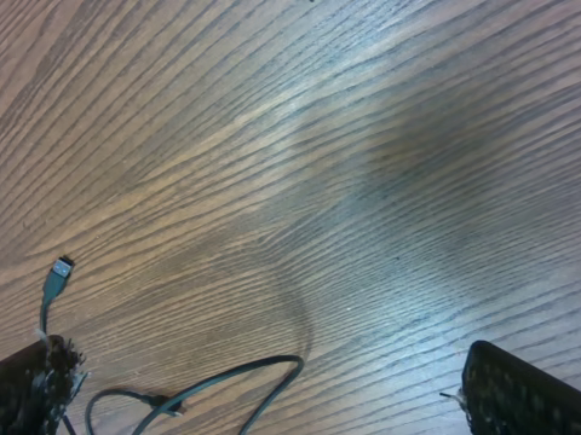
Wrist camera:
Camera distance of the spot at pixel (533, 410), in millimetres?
I'd estimate 75 mm.

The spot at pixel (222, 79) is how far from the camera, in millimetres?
Around 230 mm.

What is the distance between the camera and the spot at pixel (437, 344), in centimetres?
The camera is 25.5 cm from the spot at pixel (437, 344).

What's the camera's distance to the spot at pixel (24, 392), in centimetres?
The depth is 7.2 cm.

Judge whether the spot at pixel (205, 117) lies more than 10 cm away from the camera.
Yes

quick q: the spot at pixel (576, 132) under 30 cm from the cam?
Yes

